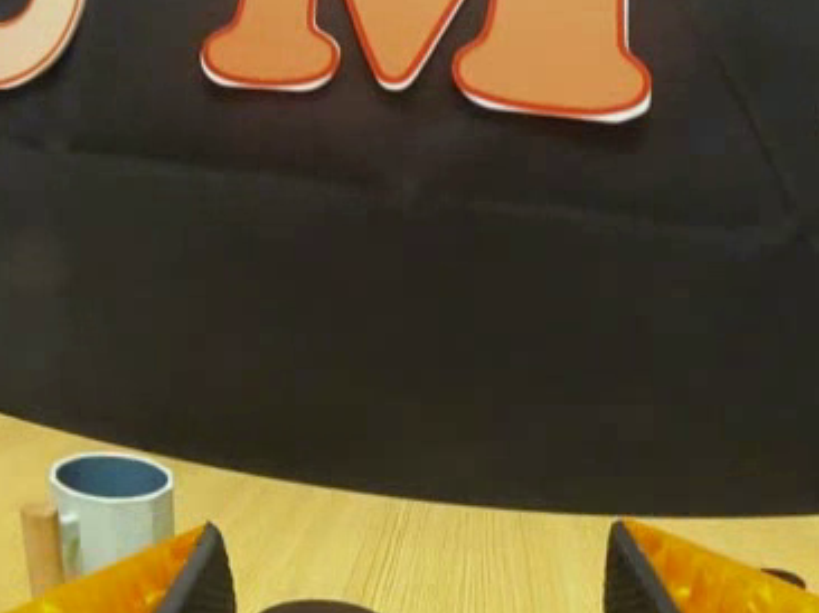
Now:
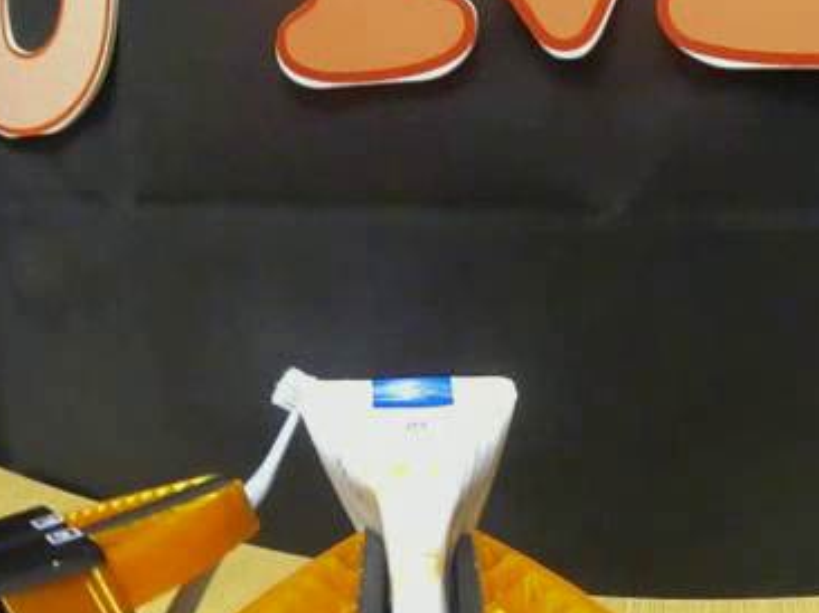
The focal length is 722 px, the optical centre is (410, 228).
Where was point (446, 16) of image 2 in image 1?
[319, 51]
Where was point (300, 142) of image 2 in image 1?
[204, 120]
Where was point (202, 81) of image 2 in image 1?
[138, 67]
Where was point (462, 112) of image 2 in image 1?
[318, 115]
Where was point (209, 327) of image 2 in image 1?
[107, 248]
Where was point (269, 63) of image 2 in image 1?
[193, 63]
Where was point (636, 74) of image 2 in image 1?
[436, 104]
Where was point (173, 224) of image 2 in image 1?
[94, 169]
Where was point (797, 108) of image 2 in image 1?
[530, 137]
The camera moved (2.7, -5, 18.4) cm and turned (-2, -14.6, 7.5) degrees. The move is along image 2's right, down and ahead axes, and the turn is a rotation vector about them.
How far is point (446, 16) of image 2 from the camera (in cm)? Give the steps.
In image 1: (319, 51)
Lens distortion: too large to triangulate
Estimated depth: about 34.0 cm
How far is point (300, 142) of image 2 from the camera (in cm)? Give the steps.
In image 1: (204, 120)
Lens distortion: too large to triangulate
Estimated depth: about 39.1 cm
